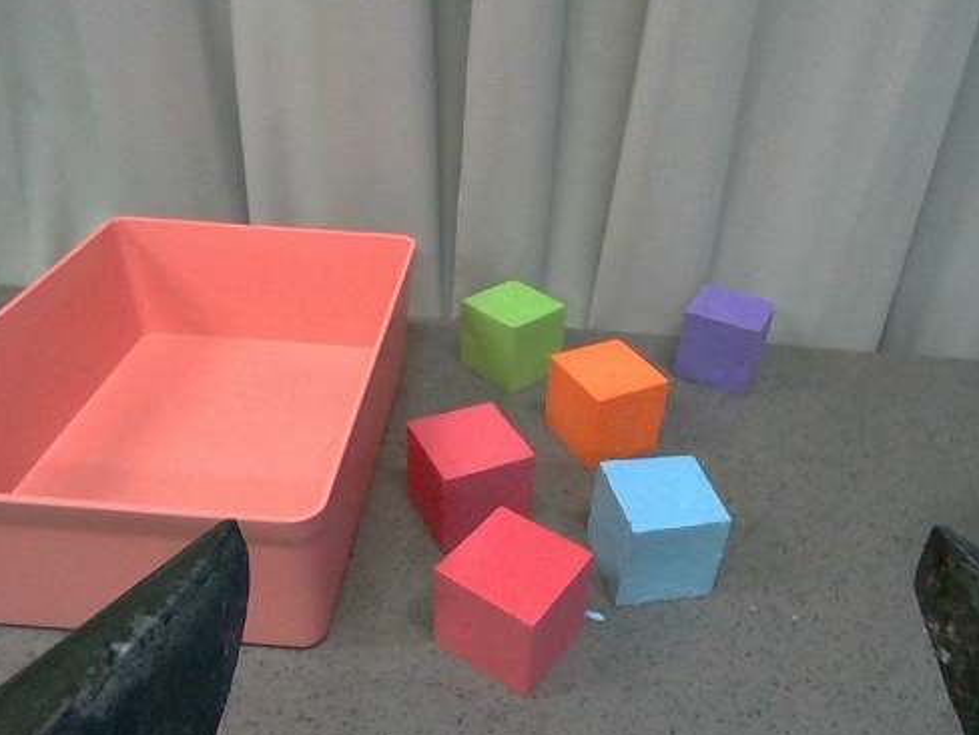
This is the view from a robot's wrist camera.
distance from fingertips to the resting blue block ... 339mm
